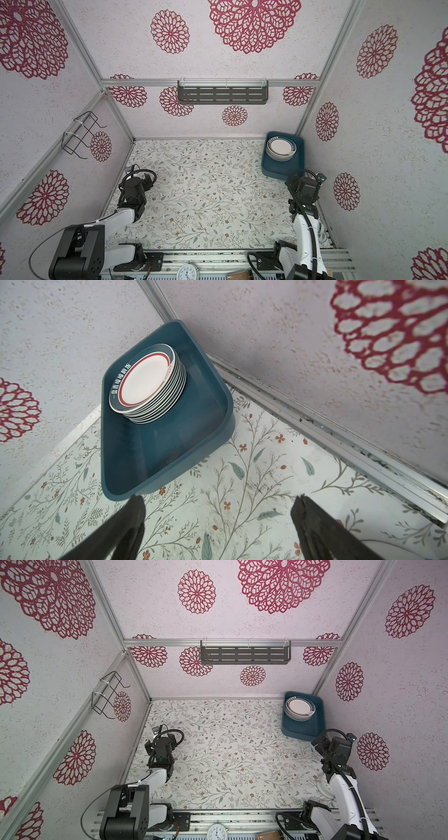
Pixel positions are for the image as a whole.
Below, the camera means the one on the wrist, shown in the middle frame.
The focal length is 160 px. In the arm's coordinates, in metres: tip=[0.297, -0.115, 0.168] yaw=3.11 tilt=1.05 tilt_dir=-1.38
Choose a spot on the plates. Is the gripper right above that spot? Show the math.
Plates: pixel (148, 382)
Going straight down, the gripper lands at: (262, 510)
Gap right in the picture ≈ -0.226 m
Gap up in the picture ≈ 0.255 m
Picture right, in the arm's axes = (cos(yaw), sin(yaw)) = (cos(3.11), sin(3.11)) = (-1.000, 0.032)
Picture up, in the arm's axes = (-sin(yaw), cos(yaw)) = (-0.032, -1.000)
Move = gap right · picture right + gap up · picture up = -0.226 · (-1.000, 0.032) + 0.255 · (-0.032, -1.000) = (0.218, -0.262) m
New position = tip + move = (0.297, -0.115) + (0.218, -0.262) = (0.515, -0.377) m
Distance to move = √(0.218² + (-0.262)²) = 0.341 m
Lined up (within 0.02 m)? 0.341 ≥ 0.02, so no
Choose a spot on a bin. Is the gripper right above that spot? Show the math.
Bin: pixel (170, 435)
Going straight down, the gripper lands at: (262, 510)
Gap right in the picture ≈ -0.173 m
Gap up in the picture ≈ 0.136 m
Picture right, in the arm's axes = (cos(yaw), sin(yaw)) = (cos(3.11), sin(3.11)) = (-1.000, 0.032)
Picture up, in the arm's axes = (-sin(yaw), cos(yaw)) = (-0.032, -1.000)
Move = gap right · picture right + gap up · picture up = -0.173 · (-1.000, 0.032) + 0.136 · (-0.032, -1.000) = (0.169, -0.142) m
New position = tip + move = (0.297, -0.115) + (0.169, -0.142) = (0.466, -0.257) m
Distance to move = √(0.169² + (-0.142)²) = 0.221 m
Lined up (within 0.02 m)? 0.221 ≥ 0.02, so no
